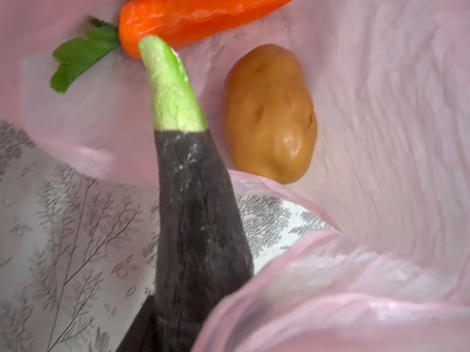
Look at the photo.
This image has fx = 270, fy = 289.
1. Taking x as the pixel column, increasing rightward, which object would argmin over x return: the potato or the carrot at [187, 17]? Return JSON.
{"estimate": "the carrot"}
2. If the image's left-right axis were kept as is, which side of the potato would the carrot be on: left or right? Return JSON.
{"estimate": "left"}
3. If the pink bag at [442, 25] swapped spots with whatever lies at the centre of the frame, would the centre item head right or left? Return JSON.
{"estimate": "right"}
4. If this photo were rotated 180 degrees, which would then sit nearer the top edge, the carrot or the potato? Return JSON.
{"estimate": "the potato"}
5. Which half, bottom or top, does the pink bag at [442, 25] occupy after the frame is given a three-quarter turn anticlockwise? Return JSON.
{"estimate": "bottom"}
